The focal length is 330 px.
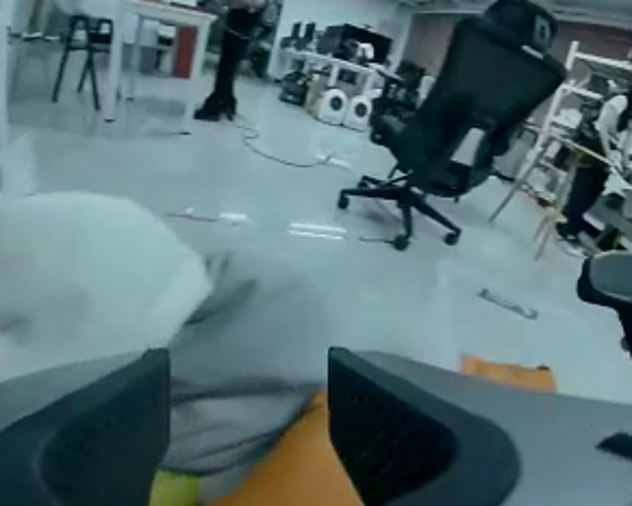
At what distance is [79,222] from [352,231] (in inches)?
52.84

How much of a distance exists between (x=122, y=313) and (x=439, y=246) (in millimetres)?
1628

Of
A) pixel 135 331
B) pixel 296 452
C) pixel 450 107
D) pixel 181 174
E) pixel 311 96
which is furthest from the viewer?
pixel 311 96

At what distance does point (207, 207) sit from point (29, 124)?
1236 millimetres

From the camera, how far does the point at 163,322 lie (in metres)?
0.237

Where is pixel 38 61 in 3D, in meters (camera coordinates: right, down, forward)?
(-2.134, -1.431, 1.699)

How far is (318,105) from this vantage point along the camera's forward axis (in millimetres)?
3773

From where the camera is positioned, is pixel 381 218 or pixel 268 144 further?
pixel 268 144

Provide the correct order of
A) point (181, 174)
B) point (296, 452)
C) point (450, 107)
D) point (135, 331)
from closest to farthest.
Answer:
point (135, 331) < point (296, 452) < point (450, 107) < point (181, 174)

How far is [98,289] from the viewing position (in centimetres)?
18.2

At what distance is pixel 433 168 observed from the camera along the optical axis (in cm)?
130.4

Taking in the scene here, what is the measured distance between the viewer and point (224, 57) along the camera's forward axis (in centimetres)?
211.2

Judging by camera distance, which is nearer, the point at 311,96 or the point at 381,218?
the point at 381,218

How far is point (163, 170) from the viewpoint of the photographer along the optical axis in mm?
1378

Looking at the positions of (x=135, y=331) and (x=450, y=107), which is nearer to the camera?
(x=135, y=331)

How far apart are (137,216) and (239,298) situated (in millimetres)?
130

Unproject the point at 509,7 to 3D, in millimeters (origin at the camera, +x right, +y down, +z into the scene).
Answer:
(696, -781, 871)

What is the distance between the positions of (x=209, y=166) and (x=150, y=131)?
56.5 centimetres

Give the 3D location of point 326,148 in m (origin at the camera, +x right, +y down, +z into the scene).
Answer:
(0.105, -0.844, 2.609)

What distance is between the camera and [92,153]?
1280 millimetres

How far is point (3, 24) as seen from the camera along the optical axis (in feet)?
1.653

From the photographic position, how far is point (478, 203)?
266.6cm

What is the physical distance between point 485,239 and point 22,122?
2.799 m
